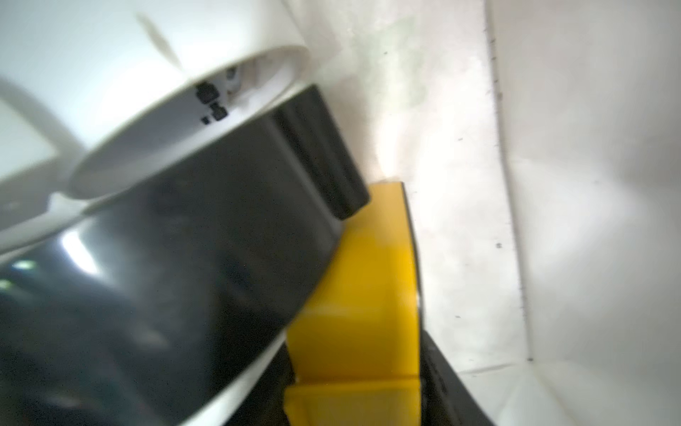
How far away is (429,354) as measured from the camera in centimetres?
7.9

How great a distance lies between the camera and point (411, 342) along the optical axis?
6.8 cm

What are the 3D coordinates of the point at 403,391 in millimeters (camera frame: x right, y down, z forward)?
(16, 50, 70)

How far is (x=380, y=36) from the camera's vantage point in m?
0.088

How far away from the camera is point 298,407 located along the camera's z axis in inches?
2.83

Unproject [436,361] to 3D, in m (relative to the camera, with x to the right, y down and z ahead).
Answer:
(0.028, 0.046, 0.077)

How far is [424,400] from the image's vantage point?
0.078 metres

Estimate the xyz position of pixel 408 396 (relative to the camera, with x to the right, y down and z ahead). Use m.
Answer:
(0.017, 0.052, 0.070)

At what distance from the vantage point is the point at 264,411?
0.225ft

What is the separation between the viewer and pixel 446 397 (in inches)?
2.58

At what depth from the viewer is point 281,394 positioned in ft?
0.233

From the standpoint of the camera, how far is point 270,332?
0.062m
